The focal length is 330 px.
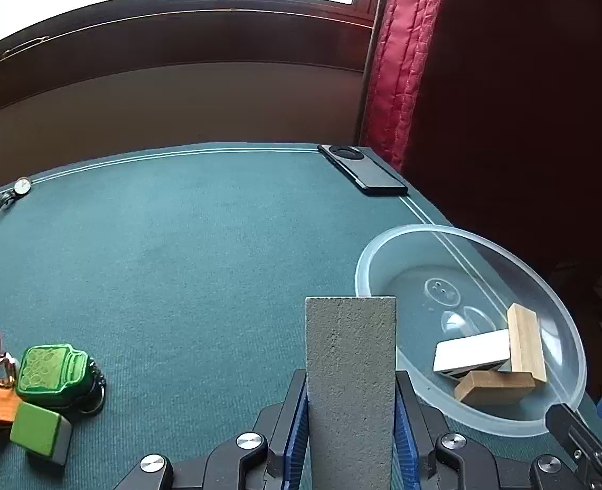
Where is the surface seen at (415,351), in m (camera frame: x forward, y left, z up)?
(0.227, -0.086, -0.080)

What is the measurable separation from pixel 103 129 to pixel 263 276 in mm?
546

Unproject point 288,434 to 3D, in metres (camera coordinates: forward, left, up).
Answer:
(0.078, 0.005, -0.051)

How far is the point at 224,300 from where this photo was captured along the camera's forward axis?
244mm

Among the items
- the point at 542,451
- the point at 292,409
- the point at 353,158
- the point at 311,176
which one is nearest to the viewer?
the point at 292,409

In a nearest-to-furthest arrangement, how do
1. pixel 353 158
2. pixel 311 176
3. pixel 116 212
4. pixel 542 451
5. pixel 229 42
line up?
pixel 542 451, pixel 116 212, pixel 311 176, pixel 353 158, pixel 229 42

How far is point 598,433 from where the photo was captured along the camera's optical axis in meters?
0.16

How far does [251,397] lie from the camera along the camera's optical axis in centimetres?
18.4

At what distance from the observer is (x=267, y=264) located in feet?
0.93

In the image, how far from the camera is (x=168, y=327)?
0.713ft

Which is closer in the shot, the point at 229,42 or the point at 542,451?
the point at 542,451

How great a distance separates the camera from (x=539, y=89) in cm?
45.8

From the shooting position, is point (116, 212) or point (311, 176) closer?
point (116, 212)

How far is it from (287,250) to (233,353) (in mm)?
121

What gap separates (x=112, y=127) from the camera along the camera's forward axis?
1.829 ft

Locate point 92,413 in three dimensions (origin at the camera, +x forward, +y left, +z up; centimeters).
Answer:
(15.5, 13.8, -9.7)

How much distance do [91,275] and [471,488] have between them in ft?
0.99

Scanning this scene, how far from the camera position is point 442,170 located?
52.4 cm

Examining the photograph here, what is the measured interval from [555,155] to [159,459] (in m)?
0.86

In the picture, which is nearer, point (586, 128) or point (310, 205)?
point (310, 205)

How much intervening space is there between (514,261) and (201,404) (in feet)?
1.07

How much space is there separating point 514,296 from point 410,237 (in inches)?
5.46

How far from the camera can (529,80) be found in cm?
44.2
